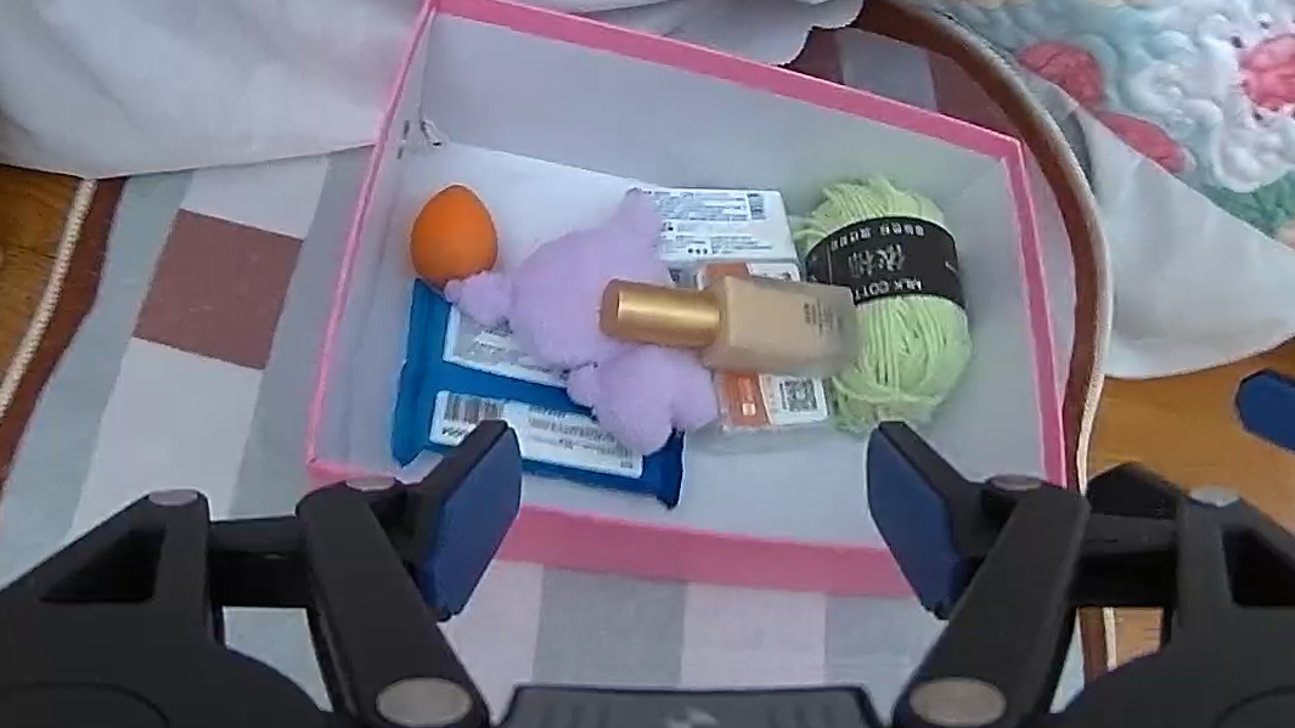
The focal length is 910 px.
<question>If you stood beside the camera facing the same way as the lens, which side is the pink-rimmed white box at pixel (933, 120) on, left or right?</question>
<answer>right</answer>
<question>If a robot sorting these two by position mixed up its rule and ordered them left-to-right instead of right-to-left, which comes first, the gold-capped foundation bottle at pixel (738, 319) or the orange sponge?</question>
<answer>the orange sponge</answer>
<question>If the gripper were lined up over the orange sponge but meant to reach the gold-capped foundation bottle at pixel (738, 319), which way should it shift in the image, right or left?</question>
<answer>right</answer>
